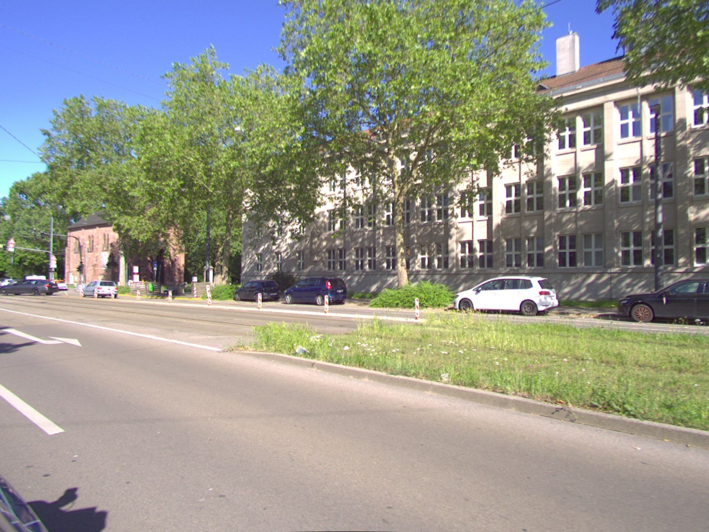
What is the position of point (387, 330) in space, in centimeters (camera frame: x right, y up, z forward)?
(78, -146, 1032)

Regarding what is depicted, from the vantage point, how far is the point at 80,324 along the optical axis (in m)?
13.2

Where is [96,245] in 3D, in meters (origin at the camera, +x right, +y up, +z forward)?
(-39.45, 3.01, 66.80)

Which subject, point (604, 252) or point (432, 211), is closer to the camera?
point (604, 252)

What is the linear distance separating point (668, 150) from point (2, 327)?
2994cm

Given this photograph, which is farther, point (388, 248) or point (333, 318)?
point (388, 248)

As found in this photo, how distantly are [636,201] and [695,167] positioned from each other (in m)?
2.96

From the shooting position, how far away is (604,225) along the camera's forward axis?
25.6 meters

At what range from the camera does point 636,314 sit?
15.4 metres

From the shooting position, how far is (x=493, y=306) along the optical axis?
18645 millimetres

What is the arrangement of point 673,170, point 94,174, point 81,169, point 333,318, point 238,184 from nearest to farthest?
point 333,318 → point 673,170 → point 238,184 → point 94,174 → point 81,169

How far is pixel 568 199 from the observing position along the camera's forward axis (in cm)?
2713

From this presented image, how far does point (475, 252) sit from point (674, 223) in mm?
15156

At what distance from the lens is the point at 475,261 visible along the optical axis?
36.9 m

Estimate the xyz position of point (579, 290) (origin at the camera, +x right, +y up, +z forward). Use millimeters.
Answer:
(13109, -1379, 26033)

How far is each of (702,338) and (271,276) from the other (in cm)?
3861

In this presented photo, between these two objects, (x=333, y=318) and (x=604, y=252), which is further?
(x=604, y=252)

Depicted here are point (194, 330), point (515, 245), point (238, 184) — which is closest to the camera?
point (194, 330)

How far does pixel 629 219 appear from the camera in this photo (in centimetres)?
2477

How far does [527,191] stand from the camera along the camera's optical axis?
2872 cm

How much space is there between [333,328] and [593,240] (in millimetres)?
20743

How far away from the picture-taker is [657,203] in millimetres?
23953

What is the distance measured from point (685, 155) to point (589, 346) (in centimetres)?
2123
